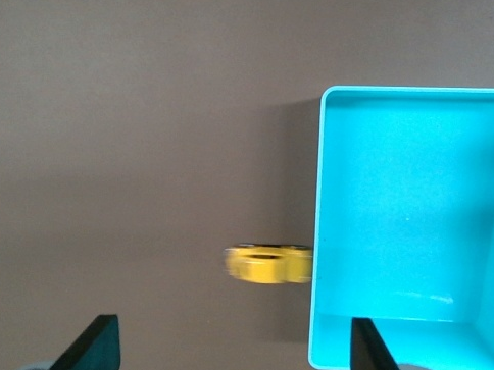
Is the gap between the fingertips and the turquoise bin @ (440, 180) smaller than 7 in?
no

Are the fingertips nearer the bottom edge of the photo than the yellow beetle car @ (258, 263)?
yes

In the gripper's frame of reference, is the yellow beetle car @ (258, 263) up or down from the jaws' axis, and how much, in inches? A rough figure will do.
down: 3 in

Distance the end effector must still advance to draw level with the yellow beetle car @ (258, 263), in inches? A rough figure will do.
13 in

